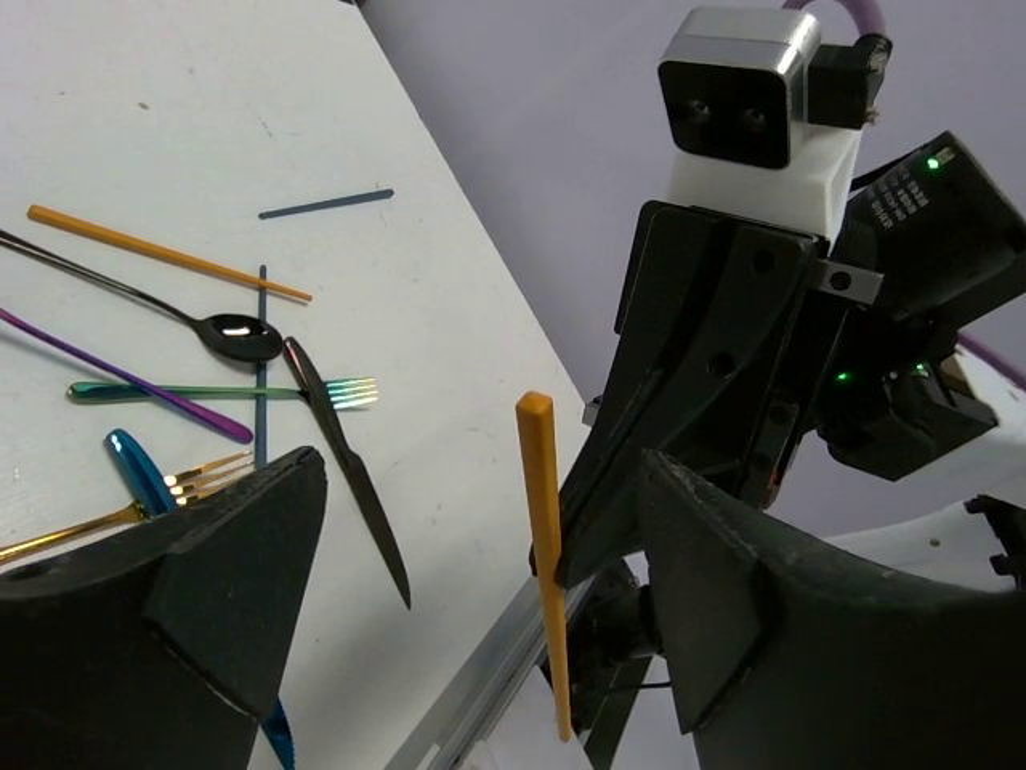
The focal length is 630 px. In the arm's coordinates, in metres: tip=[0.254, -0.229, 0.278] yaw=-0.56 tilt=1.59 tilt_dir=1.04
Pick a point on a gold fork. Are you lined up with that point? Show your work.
Gold fork: pixel (189, 485)
Where the gripper would land if it went straight down: (478, 461)
Error right in the picture ≈ 0.024 m (measured in the arm's xy plane; from this camera angle, the point appears left of the landing spot)
Error up in the picture ≈ 0.114 m (measured in the arm's xy plane; from this camera angle, the point appears below the landing spot)
Picture right, in the arm's axes = (cos(yaw), sin(yaw)) = (cos(-0.56), sin(-0.56)) = (0.847, -0.531)
Picture up, in the arm's axes = (-sin(yaw), cos(yaw)) = (0.531, 0.847)
Move = error right × picture right + error up × picture up = 0.024 × (0.847, -0.531) + 0.114 × (0.531, 0.847) = (0.081, 0.084) m
Goal = tip + move = (0.254, -0.229) + (0.081, 0.084) = (0.335, -0.145) m
Distance to move = √(0.081² + 0.084²) = 0.117 m
Lined up (within 0.02 m)? 0.117 ≥ 0.02, so no
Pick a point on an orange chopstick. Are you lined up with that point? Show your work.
Orange chopstick: pixel (44, 215)
Where the gripper would land if it went straight down: (478, 461)
Error right in the picture ≈ -0.113 m
Error up in the picture ≈ 0.230 m
Picture right, in the arm's axes = (cos(yaw), sin(yaw)) = (cos(-0.56), sin(-0.56)) = (0.847, -0.531)
Picture up, in the arm's axes = (-sin(yaw), cos(yaw)) = (0.531, 0.847)
Move = error right × picture right + error up × picture up = -0.113 × (0.847, -0.531) + 0.230 × (0.531, 0.847) = (0.026, 0.255) m
Goal = tip + move = (0.254, -0.229) + (0.026, 0.255) = (0.280, 0.026) m
Distance to move = √(0.026² + 0.255²) = 0.256 m
Lined up (within 0.02 m)? 0.256 ≥ 0.02, so no
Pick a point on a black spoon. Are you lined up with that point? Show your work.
Black spoon: pixel (241, 337)
Where the gripper would land if it went straight down: (478, 461)
Error right in the picture ≈ 0.015 m (measured in the arm's xy plane; from this camera angle, the point appears left of the landing spot)
Error up in the picture ≈ 0.222 m
Picture right, in the arm's axes = (cos(yaw), sin(yaw)) = (cos(-0.56), sin(-0.56)) = (0.847, -0.531)
Picture up, in the arm's axes = (-sin(yaw), cos(yaw)) = (0.531, 0.847)
Move = error right × picture right + error up × picture up = 0.015 × (0.847, -0.531) + 0.222 × (0.531, 0.847) = (0.131, 0.180) m
Goal = tip + move = (0.254, -0.229) + (0.131, 0.180) = (0.385, -0.049) m
Distance to move = √(0.131² + 0.180²) = 0.223 m
Lined up (within 0.02 m)? 0.223 ≥ 0.02, so no
